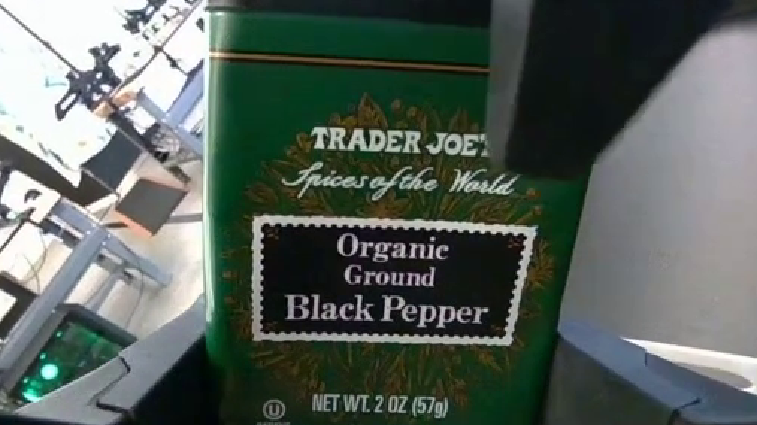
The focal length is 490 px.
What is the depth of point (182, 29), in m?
3.316
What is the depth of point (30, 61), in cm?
296.8
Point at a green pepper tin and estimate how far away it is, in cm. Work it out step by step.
Pixel: (375, 230)
Endpoints: (206, 227), (577, 224)
Size in pixels = sqrt((577 - 206)**2 + (227 - 224)**2) = 371 px
True size ~ 5.5 cm
Depth = focal length * true size / size in pixels = 490 * 5.5 / 371 = 7.3 cm
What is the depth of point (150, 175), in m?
3.444
